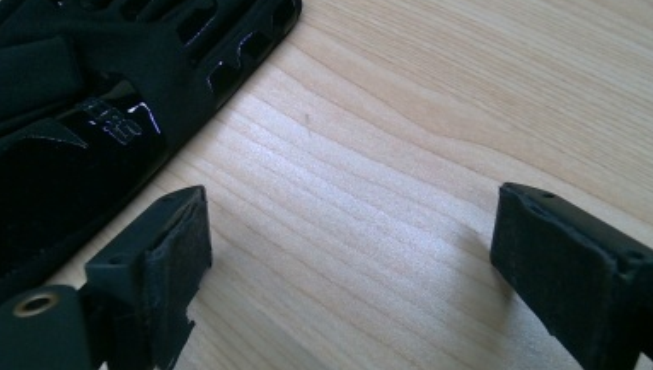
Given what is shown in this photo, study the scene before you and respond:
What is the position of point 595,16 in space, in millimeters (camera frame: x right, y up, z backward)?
(111, 70, -153)

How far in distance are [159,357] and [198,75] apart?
0.290 feet

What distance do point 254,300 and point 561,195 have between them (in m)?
0.096

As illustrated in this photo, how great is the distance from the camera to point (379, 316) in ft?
0.315

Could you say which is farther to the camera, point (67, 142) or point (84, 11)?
point (84, 11)

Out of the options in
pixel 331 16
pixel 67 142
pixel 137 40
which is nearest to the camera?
pixel 67 142

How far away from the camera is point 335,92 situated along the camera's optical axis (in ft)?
0.431

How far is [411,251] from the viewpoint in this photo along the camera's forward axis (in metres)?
0.104

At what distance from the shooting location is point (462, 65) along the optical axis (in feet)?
0.455

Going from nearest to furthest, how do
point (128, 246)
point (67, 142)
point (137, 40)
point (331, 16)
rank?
point (128, 246)
point (67, 142)
point (137, 40)
point (331, 16)

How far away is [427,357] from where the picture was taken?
0.301 ft

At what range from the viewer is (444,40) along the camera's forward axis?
0.145 meters

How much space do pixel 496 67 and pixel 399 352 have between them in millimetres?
107

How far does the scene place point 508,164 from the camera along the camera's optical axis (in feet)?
0.388

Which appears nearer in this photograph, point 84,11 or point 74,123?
point 74,123

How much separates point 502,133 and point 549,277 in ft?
0.213

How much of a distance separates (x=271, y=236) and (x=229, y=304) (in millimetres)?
21

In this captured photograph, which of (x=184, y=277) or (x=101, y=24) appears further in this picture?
(x=101, y=24)

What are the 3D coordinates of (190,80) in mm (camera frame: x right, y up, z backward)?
(-44, 34, -119)

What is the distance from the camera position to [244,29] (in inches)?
5.19

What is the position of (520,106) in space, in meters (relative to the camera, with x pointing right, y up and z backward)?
(0.068, 0.027, -0.130)

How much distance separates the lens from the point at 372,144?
0.398 feet

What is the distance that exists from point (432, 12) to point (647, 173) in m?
0.095
